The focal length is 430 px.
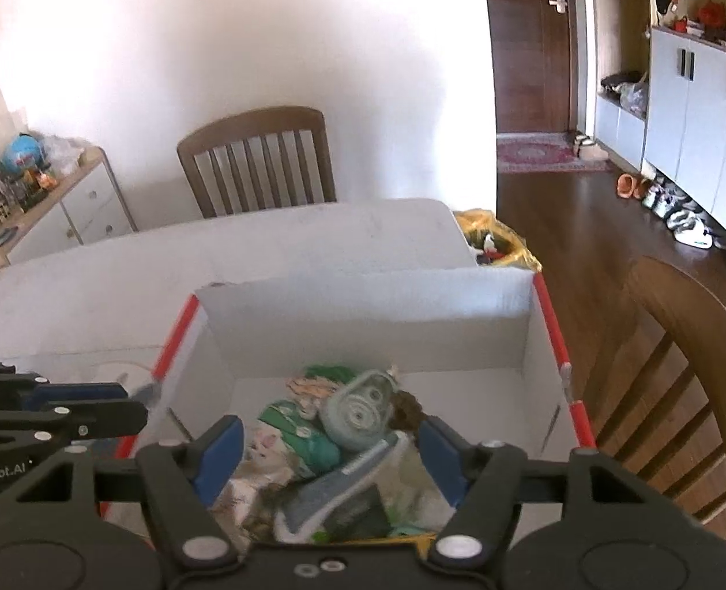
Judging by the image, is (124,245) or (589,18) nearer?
(124,245)

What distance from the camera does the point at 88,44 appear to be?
987 mm

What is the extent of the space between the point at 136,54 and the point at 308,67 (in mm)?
546

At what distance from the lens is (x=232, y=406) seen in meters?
0.378

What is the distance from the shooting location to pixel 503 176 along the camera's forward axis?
237.1 cm

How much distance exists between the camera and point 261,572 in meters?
0.049

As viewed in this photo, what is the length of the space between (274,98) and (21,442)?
126.8 centimetres

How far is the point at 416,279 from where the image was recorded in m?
0.321

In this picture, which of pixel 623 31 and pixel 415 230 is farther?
pixel 623 31

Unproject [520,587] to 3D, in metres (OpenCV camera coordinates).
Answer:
(0.022, 0.038, 0.044)

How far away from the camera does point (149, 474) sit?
7.4 cm

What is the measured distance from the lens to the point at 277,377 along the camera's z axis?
0.398 m

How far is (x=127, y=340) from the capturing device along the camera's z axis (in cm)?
47.9

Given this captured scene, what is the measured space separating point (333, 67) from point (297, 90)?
0.423ft

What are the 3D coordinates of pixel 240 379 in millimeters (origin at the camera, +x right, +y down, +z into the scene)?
(-120, 82, 402)

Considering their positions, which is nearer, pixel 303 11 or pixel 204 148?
pixel 303 11

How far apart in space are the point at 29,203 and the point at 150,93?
0.508 meters

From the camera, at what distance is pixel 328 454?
29.0 cm

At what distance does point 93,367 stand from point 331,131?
1035 millimetres

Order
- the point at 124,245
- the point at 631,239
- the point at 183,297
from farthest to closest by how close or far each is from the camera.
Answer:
the point at 631,239 → the point at 124,245 → the point at 183,297

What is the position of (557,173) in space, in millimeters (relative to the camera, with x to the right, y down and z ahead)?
(1189, -749, 2362)

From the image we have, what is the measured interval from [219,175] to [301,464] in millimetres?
1159

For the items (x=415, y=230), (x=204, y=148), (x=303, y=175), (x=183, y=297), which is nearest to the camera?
(x=183, y=297)
